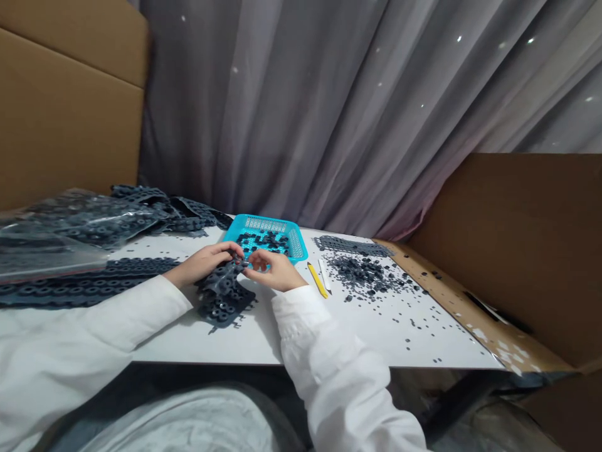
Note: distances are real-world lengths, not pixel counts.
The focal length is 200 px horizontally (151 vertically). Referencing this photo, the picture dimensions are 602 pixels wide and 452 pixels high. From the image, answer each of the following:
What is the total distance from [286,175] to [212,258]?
18.99 inches

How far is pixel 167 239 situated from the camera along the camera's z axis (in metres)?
0.507

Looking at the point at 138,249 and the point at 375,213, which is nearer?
the point at 138,249

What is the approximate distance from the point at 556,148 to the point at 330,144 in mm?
788

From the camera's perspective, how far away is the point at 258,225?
2.227ft

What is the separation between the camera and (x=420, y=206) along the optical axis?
0.792 meters

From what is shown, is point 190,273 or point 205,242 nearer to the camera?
point 190,273

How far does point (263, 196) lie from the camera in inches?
29.49

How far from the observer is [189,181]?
0.682m

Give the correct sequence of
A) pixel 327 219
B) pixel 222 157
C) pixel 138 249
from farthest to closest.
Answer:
pixel 327 219 → pixel 222 157 → pixel 138 249

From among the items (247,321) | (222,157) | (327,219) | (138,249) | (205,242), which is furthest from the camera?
(327,219)

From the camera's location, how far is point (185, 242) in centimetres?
51.8

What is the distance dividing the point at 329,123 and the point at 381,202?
0.431 metres

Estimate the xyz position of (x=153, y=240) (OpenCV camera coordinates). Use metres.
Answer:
(-0.363, 0.046, 0.489)

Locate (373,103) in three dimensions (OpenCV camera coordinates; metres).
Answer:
(0.220, -0.491, 0.576)

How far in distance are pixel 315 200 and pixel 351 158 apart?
232 mm

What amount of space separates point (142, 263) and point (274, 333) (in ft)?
0.979

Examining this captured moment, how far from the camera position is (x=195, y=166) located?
64.4 centimetres

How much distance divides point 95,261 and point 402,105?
91.4 cm

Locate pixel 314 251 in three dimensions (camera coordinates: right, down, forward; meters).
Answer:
(0.045, 0.110, 0.633)

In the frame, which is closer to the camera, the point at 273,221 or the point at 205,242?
the point at 205,242

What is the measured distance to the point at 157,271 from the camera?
1.198 ft

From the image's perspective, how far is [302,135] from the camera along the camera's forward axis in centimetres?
59.5
